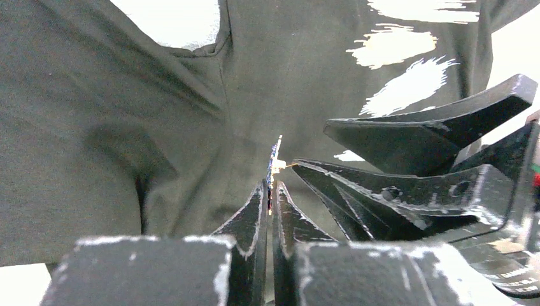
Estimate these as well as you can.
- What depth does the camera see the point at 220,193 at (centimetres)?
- 19.6cm.
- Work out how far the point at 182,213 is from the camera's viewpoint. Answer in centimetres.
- 18.1cm.
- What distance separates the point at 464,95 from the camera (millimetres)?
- 407mm.
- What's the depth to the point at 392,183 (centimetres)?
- 13.8cm.
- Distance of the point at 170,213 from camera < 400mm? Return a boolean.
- True
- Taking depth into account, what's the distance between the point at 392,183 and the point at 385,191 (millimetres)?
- 6mm.
